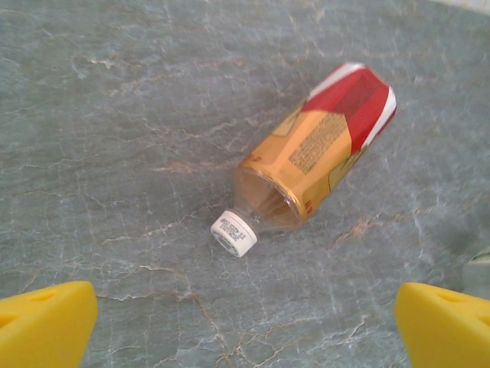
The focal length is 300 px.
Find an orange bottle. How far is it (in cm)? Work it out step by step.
Position in the image: (289, 172)
Endpoints: (271, 132), (330, 190)
Apparent size = √((330 − 271)² + (190 − 132)²) = 83 px
Real size ≈ 6.0 cm
Depth = focal length × real size / apparent size = 300 × 6.0 / 83 = 21.7 cm
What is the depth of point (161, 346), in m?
0.206
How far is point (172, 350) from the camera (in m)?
0.206
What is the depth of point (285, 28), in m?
0.339
